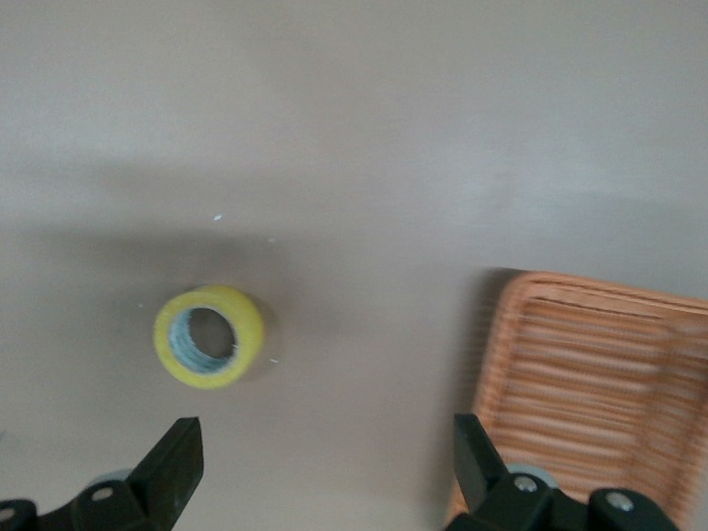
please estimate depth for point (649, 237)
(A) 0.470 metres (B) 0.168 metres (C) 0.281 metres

(A) 0.470 metres

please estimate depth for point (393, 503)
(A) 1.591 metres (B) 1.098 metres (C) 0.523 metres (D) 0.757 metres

(C) 0.523 metres

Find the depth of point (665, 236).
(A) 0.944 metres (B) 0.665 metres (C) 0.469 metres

(C) 0.469 metres

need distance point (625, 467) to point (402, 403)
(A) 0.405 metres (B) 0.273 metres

(B) 0.273 metres

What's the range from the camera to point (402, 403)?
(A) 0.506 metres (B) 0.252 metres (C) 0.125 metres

(A) 0.506 metres

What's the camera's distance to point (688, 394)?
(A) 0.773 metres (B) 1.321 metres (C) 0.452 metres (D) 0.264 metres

(C) 0.452 metres

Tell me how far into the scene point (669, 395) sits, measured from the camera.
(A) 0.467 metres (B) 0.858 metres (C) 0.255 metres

(A) 0.467 metres

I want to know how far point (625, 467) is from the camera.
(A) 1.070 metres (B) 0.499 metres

(B) 0.499 metres

